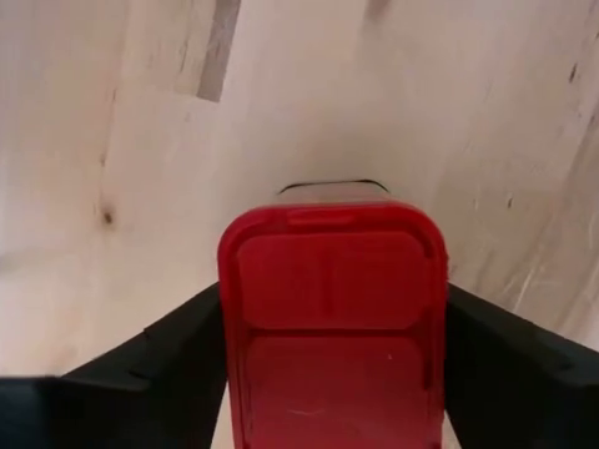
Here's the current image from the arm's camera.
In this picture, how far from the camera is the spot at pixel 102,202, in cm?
That's 17.3 centimeters.
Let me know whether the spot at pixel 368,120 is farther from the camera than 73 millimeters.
yes
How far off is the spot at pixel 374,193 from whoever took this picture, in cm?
I'd say 15.9 centimeters.
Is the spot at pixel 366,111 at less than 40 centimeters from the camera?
yes
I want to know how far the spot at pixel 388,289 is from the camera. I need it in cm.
Its depth is about 8.1 centimeters.
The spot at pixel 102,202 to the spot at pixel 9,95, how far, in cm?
About 6.1 centimeters, straight-line.
